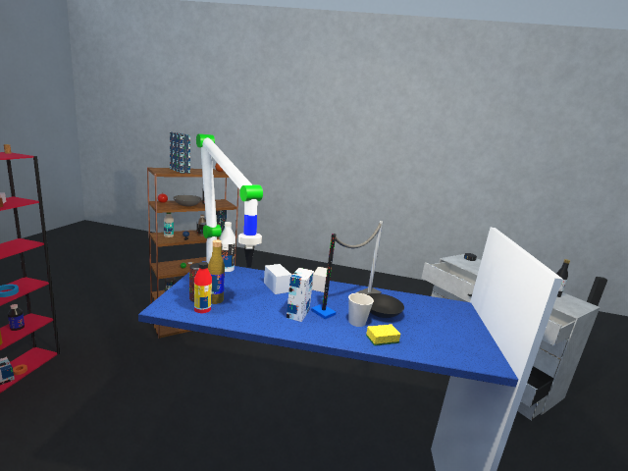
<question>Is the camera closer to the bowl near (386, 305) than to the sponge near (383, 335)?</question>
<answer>No</answer>
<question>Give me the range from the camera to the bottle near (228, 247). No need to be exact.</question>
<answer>1.5 metres</answer>
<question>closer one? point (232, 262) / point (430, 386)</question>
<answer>Point (232, 262)</answer>
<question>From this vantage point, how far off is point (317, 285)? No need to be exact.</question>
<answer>1.5 metres</answer>
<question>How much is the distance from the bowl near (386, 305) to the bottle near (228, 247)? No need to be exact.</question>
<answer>0.7 metres</answer>
